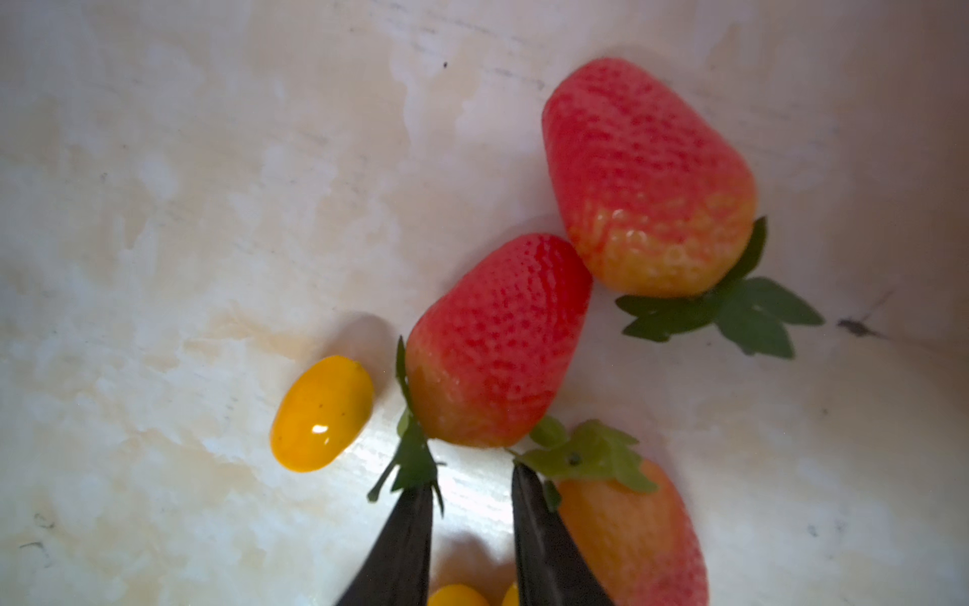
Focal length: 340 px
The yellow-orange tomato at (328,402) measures 2 cm across.
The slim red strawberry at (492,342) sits 8 cm from the camera.
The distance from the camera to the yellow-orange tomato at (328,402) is 10 cm.
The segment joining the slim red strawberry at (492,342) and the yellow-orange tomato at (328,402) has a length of 5 cm.
